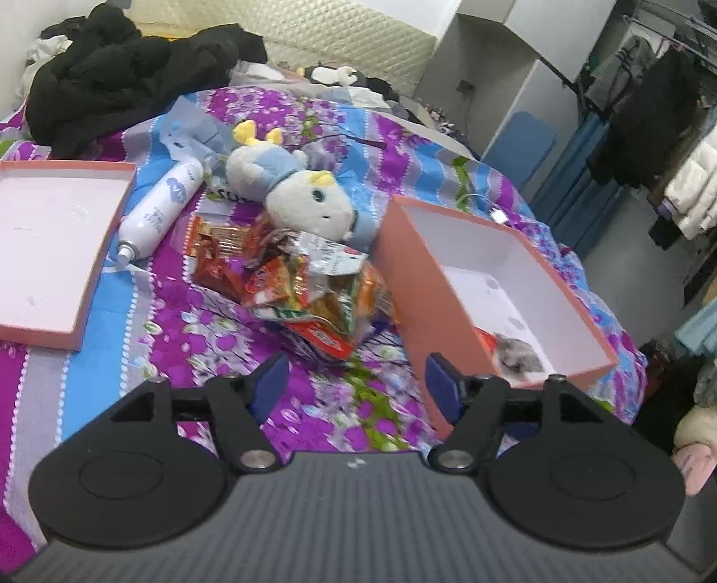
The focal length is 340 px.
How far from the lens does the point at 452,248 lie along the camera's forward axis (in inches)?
24.13

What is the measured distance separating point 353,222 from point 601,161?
1.454 m

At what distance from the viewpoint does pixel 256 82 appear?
818 millimetres

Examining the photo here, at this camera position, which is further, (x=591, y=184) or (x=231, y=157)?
(x=591, y=184)

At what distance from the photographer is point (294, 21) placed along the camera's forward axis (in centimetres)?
141.6

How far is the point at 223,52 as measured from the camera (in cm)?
62.4

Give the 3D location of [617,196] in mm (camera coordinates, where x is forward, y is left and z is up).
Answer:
(1738, -1789, 581)

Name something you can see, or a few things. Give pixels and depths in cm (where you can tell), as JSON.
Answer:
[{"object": "plush toy", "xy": [296, 202], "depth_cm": 45.0}, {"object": "deep pink box", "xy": [453, 305], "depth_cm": 35.0}, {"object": "white spray can", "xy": [157, 211], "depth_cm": 37.1}, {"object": "shallow pink lid", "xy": [49, 251]}]

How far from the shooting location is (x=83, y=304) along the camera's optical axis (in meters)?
0.259

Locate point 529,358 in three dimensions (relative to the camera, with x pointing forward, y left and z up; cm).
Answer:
(44.4, -25.7, -11.6)

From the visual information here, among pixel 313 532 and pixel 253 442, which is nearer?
pixel 313 532

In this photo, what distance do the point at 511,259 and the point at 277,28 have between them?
5.692 feet

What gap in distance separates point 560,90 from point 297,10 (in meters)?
1.726

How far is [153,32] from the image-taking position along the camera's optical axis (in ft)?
3.810

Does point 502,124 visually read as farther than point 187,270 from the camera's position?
Yes

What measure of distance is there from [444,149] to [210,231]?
0.681 metres

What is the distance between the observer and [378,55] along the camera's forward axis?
168.5 cm

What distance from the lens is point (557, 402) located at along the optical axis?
0.256ft
